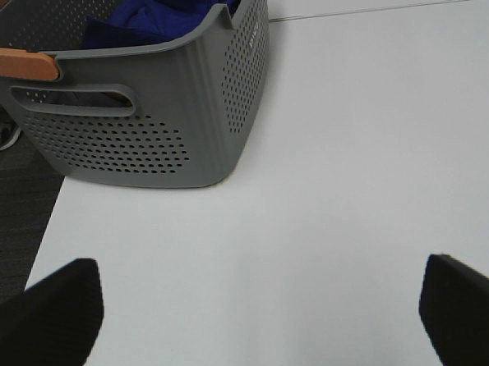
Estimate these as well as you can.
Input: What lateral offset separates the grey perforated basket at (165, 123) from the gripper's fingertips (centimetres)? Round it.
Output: Maybe 9 centimetres left.
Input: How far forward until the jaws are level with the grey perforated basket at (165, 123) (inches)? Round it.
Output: That'd be 11 inches.
